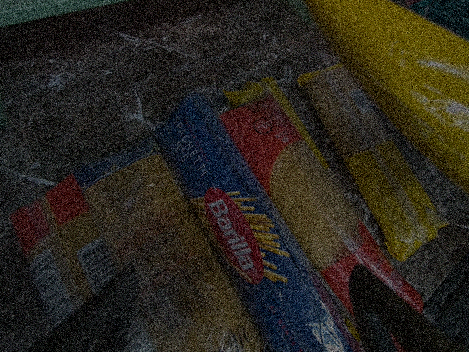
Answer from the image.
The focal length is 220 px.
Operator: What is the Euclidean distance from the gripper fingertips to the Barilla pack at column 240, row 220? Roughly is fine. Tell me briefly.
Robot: It's 94 millimetres.
